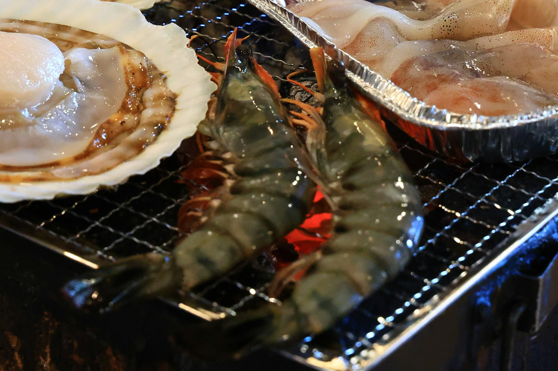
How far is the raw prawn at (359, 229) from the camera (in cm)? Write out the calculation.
Edge pixels: (338, 68), (212, 354)
True size ~ 9.2 cm
Size in pixels = sqrt((338 - 212)**2 + (354 - 68)**2) = 313 px
Focal length ~ 1850 px
Distance = focal length * true size / size in pixels = 1850 * 9.2 / 313 = 54.4 cm
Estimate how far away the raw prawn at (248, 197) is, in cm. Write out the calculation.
Edge pixels: (247, 49), (75, 305)
True size ~ 9.2 cm
Size in pixels = sqrt((247 - 75)**2 + (305 - 49)**2) = 308 px
Distance = focal length * true size / size in pixels = 1850 * 9.2 / 308 = 55.3 cm
